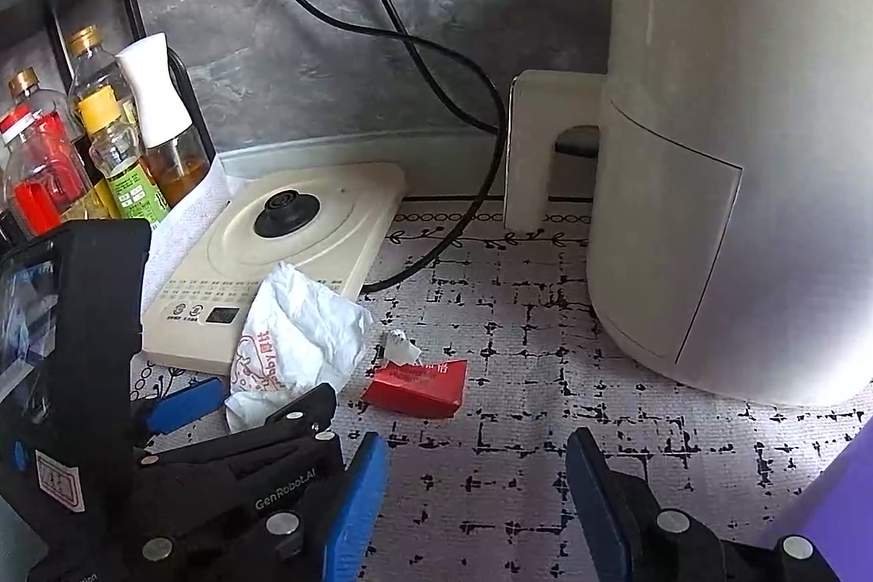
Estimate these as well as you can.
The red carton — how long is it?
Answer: About 5.0 cm, I think.
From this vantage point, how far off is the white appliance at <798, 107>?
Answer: 10.2 cm or so.
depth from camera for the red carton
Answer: The red carton sits about 20.9 cm away.
